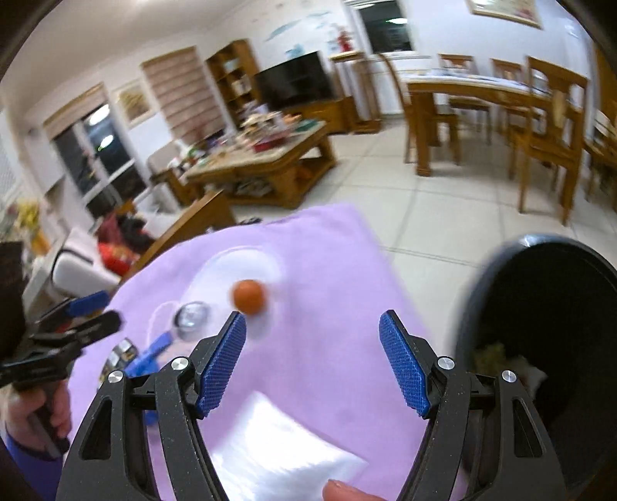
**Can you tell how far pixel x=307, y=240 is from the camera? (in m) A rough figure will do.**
That's 0.28 m.

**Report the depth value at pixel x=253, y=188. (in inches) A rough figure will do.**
78 in from the camera.

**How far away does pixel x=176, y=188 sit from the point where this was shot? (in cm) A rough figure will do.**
Estimated at 246 cm.

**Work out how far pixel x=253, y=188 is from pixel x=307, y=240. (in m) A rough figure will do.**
1.87 m or so.

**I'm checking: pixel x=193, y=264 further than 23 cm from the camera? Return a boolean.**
True

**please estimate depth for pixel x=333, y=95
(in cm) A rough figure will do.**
I'd say 256 cm.

